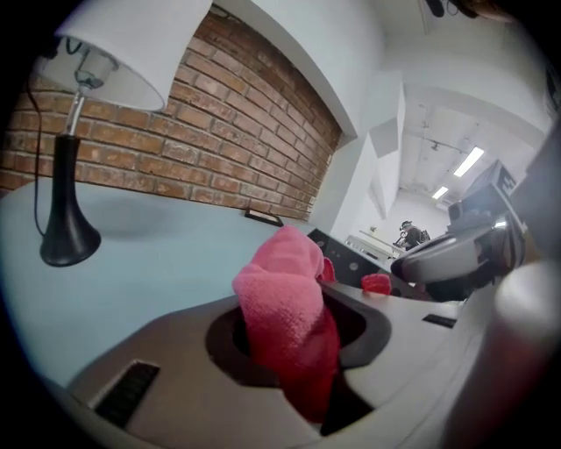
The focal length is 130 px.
Prompt: What is the range offset of the point at (383, 117) behind the cloth at (285, 302), in centimeters?
Response: 50

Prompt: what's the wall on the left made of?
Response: Reddish-brown brick

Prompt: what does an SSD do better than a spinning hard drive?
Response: An SSD reads and writes data much faster because it has no moving parts.

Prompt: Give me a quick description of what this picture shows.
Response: A wrist or gripper camera looks over a pale blue surface with a reddish-pink cloth in front of the gripper, a lamp on the left, and a brick wall behind.

Prompt: I need to know which of the point at (194, 230) and the point at (324, 111) is farther from the camera.
Response: point at (324, 111)

Prompt: I need the actual distance from the cloth at (285, 302) to the point at (286, 129), not the on-screen one. Measure in centimeters.
Response: 63

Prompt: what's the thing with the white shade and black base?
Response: It's a lamp.

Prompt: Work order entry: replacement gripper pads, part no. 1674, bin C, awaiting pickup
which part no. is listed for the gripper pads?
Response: The gripper pads are part no. 1674.

